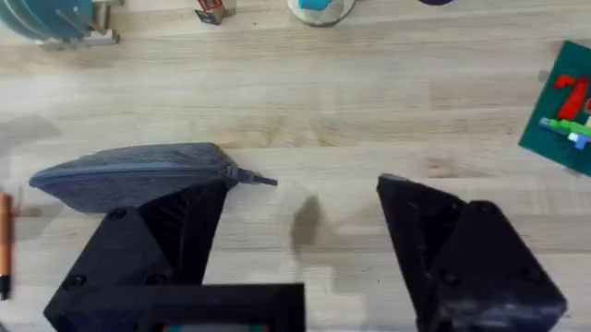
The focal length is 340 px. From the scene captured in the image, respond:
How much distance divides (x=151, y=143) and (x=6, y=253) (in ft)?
0.800

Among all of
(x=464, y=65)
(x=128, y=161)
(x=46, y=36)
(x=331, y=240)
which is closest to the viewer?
(x=128, y=161)

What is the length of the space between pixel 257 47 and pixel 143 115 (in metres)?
0.192

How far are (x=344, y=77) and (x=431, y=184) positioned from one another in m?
0.184

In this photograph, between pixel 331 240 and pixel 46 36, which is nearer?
pixel 331 240

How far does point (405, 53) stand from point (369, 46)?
0.050m

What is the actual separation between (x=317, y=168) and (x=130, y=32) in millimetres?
363

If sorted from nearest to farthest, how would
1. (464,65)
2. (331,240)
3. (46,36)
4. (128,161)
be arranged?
(128,161), (331,240), (464,65), (46,36)

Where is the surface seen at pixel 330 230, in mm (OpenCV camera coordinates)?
(38, 87, 424)

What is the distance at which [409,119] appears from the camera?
0.444 metres

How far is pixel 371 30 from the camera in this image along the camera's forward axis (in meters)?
0.479

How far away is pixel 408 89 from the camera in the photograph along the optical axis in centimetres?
45.3

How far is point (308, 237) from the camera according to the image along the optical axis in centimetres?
42.5

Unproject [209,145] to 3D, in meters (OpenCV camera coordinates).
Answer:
(-0.118, -0.021, 0.442)

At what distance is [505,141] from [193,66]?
0.438 m

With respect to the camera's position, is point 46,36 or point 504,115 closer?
point 504,115

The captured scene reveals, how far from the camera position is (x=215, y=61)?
0.495m

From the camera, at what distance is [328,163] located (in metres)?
0.443

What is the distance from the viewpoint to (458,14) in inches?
18.51

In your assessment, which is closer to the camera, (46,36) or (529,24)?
(529,24)

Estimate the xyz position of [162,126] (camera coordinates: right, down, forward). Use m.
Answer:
(-0.196, -0.049, 0.482)

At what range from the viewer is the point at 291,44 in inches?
19.20

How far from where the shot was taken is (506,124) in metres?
0.429
